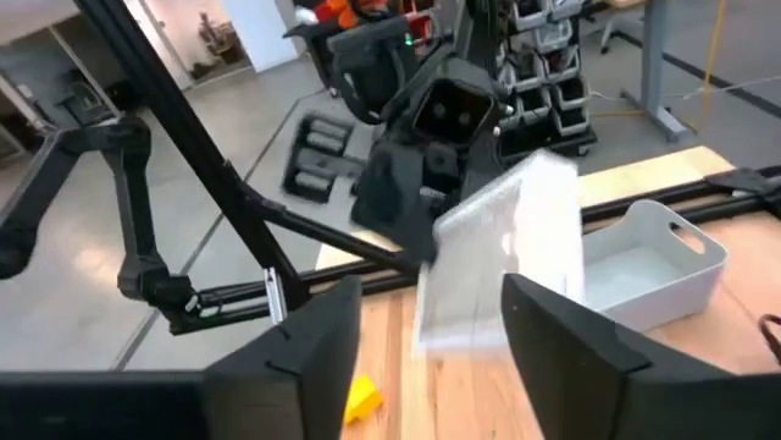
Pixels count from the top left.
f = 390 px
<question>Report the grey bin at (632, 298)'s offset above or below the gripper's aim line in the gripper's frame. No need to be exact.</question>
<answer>down by 17 centimeters</answer>
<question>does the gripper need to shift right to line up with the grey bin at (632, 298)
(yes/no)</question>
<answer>yes</answer>
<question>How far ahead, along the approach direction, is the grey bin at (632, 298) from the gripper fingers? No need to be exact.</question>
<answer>27 centimeters</answer>
